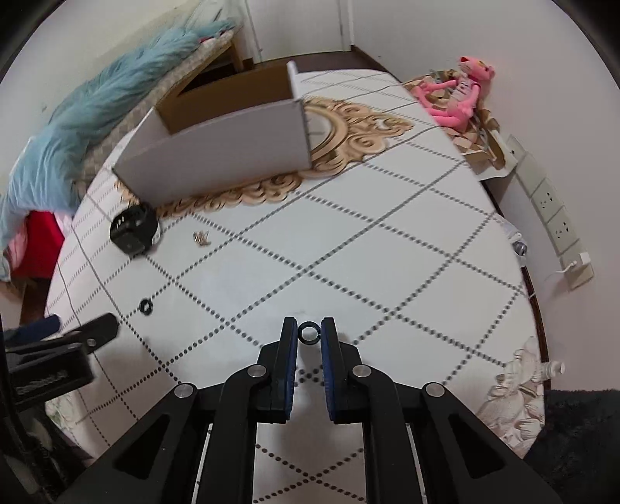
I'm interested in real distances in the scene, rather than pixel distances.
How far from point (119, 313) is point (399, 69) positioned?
5.192 ft

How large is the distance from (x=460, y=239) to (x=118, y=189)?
0.411 meters

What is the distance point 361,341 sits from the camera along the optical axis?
13.6 centimetres

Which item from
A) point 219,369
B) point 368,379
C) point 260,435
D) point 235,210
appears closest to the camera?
point 368,379

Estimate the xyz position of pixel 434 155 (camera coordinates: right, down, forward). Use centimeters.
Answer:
(12.7, -10.8, 19.8)

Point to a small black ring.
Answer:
(308, 333)

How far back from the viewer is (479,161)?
491 millimetres

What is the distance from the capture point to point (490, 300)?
132mm

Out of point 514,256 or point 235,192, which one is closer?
point 514,256

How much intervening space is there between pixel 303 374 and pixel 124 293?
0.177m

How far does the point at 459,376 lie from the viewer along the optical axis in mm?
115

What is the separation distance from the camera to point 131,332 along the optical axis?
154 mm

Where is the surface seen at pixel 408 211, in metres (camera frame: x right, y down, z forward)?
(0.078, -0.041, 0.172)

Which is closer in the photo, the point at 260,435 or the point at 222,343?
the point at 260,435

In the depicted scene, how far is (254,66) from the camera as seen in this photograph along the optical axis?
1.636 meters

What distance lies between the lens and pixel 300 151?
0.184 meters

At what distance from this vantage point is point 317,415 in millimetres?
119

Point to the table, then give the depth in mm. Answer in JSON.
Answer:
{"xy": [407, 248], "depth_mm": 159}

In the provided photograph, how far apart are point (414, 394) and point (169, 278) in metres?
0.186
